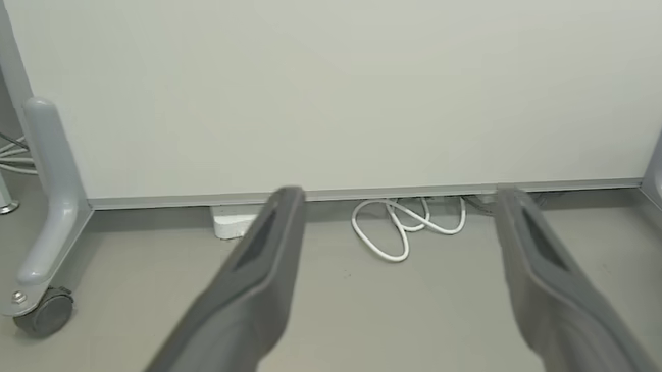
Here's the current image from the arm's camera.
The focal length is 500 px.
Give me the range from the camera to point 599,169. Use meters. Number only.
0.798
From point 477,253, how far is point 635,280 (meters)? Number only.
0.251
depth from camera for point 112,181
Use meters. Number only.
0.790
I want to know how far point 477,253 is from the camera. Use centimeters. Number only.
78.5
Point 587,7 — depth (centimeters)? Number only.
63.3
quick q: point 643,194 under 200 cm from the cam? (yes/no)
Yes
